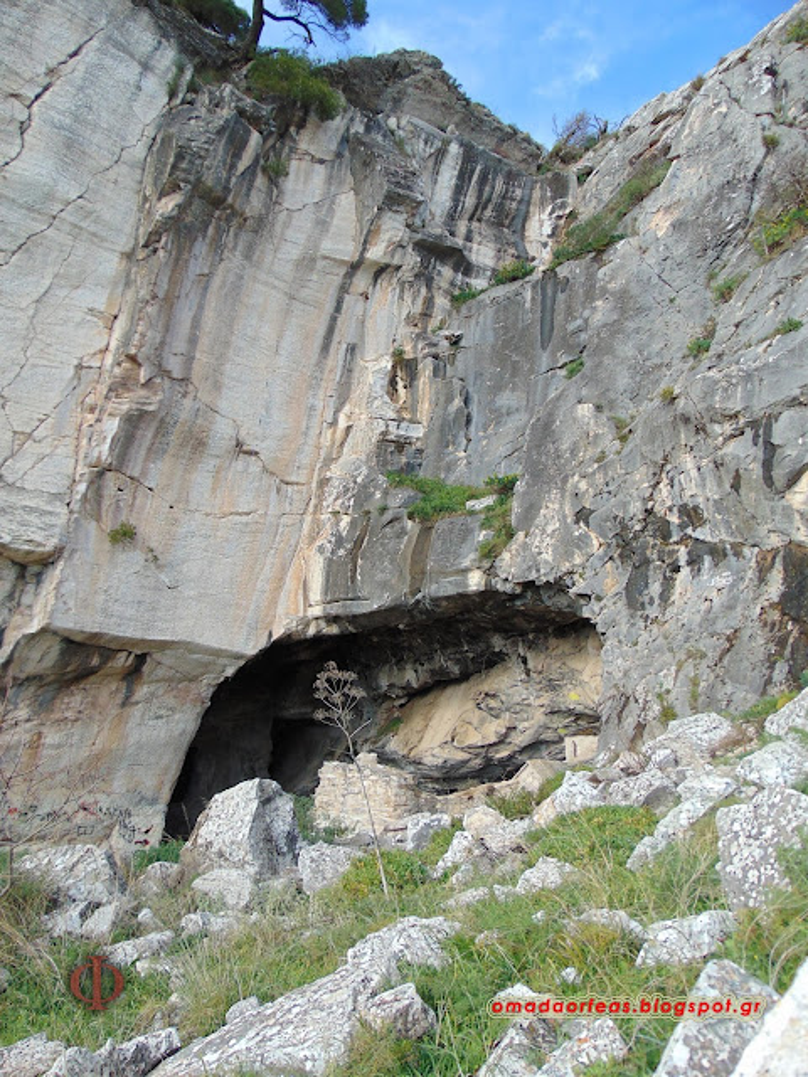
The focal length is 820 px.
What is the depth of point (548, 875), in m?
4.484
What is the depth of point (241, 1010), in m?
4.129
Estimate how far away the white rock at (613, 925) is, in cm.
335.1
